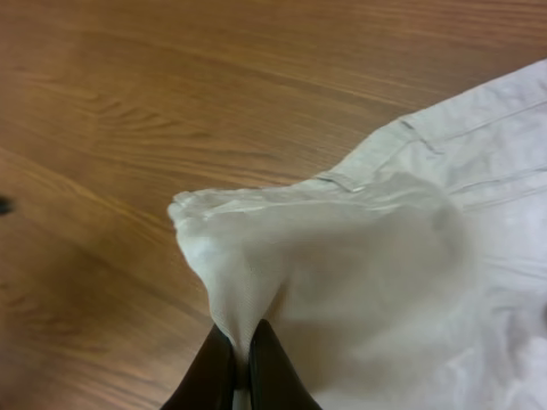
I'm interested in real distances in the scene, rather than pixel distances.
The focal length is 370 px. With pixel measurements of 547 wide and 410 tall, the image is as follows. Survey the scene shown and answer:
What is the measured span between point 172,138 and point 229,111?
3.11 inches

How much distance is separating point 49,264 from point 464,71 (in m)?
0.535

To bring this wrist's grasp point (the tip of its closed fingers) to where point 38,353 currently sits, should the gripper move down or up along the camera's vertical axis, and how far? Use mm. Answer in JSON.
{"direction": "down", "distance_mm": 153}

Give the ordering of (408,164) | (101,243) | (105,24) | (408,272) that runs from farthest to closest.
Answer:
1. (105,24)
2. (101,243)
3. (408,164)
4. (408,272)

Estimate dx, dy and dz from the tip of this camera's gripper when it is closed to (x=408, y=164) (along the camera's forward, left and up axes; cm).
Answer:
(26.8, -13.6, 7.3)

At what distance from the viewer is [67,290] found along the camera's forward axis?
1.456ft

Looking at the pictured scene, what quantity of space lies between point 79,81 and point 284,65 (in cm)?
29.4

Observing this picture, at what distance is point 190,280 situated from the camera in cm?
41.3

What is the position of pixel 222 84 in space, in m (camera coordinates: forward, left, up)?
(0.449, 0.063, 0.147)

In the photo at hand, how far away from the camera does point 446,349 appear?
0.306 meters

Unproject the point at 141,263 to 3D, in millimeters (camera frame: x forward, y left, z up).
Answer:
(429, 157, -70)

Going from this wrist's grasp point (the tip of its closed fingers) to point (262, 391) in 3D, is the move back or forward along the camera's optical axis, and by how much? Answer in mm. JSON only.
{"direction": "back", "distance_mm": 35}

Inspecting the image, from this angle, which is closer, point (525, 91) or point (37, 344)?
point (525, 91)

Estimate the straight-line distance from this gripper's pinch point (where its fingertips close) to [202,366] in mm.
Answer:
29

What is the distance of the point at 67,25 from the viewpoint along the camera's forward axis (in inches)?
20.54

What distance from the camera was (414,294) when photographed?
314mm

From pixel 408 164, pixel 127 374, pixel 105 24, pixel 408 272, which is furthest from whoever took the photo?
pixel 105 24

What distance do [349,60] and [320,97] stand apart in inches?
2.02

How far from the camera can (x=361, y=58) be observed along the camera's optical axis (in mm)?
418

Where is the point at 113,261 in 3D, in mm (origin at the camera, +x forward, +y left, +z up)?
(438, 197, -69)

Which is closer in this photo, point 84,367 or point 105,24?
point 84,367

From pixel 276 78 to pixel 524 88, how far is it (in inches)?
9.71

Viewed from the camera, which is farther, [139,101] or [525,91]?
[139,101]

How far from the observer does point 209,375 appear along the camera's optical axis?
2.48 inches

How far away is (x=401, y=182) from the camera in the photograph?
1.157 feet

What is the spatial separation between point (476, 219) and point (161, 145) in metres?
0.349

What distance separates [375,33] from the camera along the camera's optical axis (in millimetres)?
420
